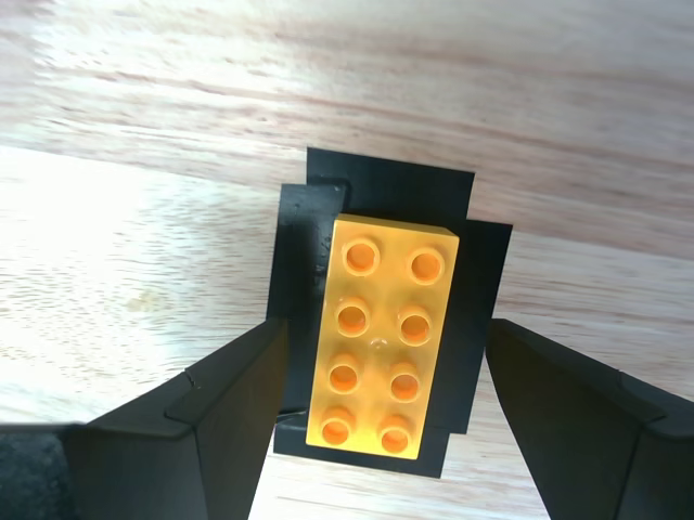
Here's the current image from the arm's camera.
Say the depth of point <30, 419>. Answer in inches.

I'd estimate 6.0in.

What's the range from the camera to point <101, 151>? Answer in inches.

5.2in from the camera.

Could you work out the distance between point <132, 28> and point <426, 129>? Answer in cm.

approx 9.2cm

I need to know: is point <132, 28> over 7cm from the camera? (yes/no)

Yes.

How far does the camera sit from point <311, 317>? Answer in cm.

Around 14.0cm.

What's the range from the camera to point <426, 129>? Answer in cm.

12.8cm, roughly.

